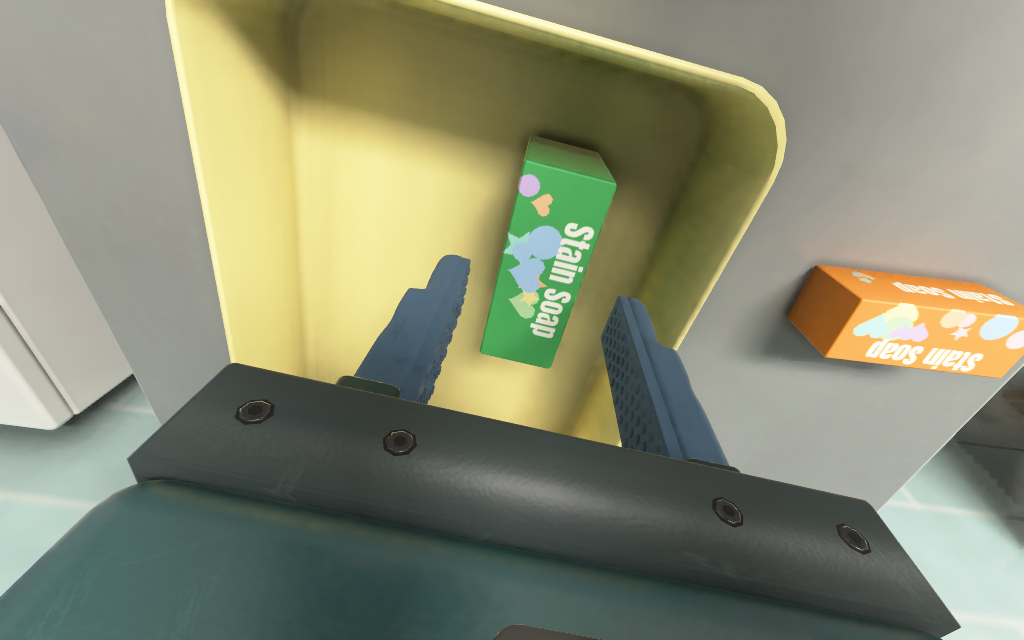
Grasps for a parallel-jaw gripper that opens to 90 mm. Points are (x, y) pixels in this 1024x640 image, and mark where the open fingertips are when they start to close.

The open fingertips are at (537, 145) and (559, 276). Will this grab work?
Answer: No

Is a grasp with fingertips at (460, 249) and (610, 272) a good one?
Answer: Yes

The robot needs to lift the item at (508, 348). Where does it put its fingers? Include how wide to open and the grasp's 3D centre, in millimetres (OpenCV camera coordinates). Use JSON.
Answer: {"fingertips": [[480, 236], [597, 265]], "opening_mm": 58, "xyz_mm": [13, -33, 193]}

